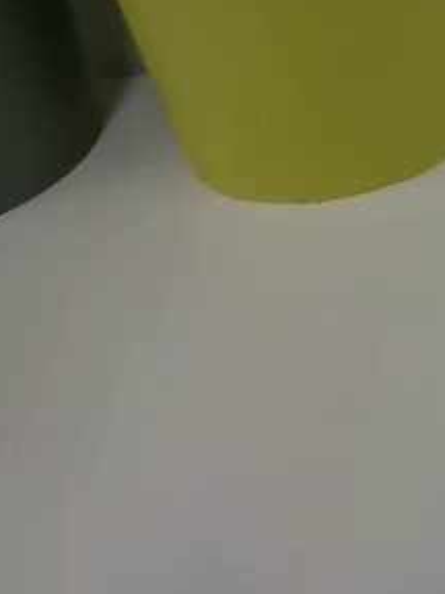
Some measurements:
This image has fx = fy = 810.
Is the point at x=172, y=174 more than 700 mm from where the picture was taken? No.
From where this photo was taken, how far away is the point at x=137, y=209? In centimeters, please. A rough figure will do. Roughly 41 cm from the viewpoint.
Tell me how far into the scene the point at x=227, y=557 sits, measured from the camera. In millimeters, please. The point at x=227, y=557 sits about 235 mm away.
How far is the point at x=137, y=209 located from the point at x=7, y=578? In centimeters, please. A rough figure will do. The distance is about 21 cm.
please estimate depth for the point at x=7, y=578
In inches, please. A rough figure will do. It's about 10 in away.
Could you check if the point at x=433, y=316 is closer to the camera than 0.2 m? No.
